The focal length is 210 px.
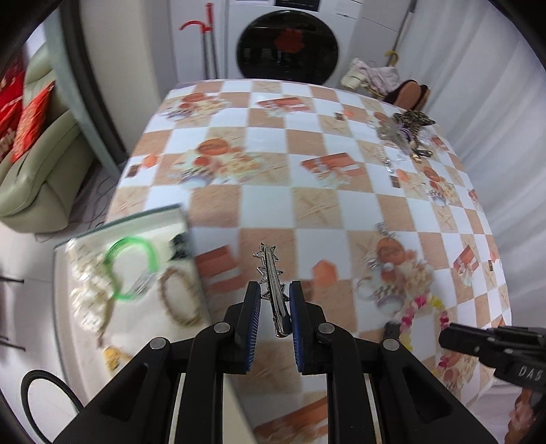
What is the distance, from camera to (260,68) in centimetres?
77.7

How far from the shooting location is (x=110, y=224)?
0.625 feet

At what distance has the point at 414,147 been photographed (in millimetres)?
360

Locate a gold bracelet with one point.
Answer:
(171,301)

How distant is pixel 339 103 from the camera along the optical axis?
39.2 cm

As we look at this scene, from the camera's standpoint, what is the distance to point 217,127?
1.043 feet

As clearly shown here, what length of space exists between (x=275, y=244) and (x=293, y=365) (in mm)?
137

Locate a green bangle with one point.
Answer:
(150, 251)

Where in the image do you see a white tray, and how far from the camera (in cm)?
(137,219), 20.2 cm

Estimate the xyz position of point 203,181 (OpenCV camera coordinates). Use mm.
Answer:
(-98, -71, 268)

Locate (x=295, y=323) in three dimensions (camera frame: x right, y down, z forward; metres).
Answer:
(0.009, 0.039, 0.085)

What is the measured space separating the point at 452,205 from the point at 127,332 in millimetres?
573

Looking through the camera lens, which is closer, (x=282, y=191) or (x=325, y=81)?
(x=282, y=191)

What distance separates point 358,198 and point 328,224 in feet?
0.23

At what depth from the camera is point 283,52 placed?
2.342 ft

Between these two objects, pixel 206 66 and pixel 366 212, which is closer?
pixel 366 212

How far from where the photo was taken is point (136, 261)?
20.6 cm

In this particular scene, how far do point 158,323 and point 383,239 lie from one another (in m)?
0.29

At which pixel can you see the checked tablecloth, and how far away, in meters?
(273, 154), 0.302 meters

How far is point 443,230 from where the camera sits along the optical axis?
0.29m

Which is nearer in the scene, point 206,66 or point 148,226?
point 148,226

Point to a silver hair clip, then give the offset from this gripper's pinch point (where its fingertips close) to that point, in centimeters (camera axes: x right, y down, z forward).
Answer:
(272, 270), offset (-0.2, -1.2, 0.1)

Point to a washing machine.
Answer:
(288, 44)
